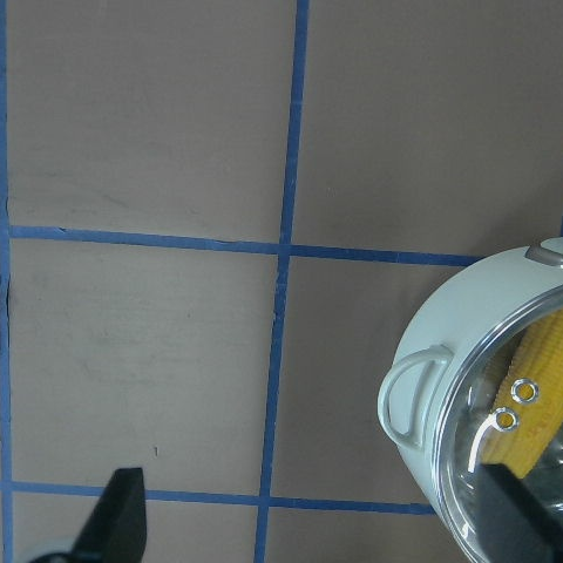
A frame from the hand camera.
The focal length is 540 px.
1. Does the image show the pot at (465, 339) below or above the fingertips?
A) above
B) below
A
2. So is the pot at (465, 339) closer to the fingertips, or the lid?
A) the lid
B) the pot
B
